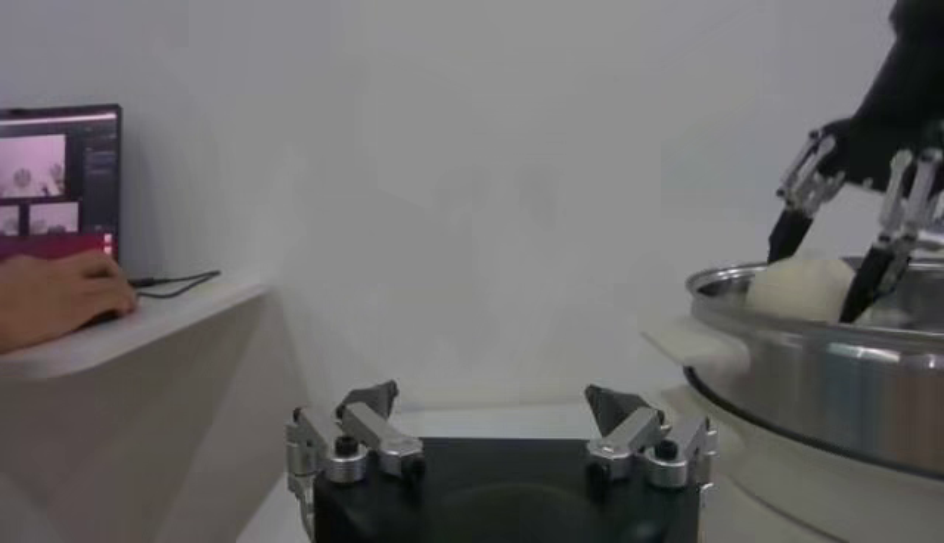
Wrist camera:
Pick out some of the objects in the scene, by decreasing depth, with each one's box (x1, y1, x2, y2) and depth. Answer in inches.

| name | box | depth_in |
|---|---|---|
| black laptop | [0, 105, 121, 260] | 25.3 |
| white electric cooker | [645, 261, 944, 543] | 10.8 |
| metal steamer pot | [676, 261, 944, 480] | 10.1 |

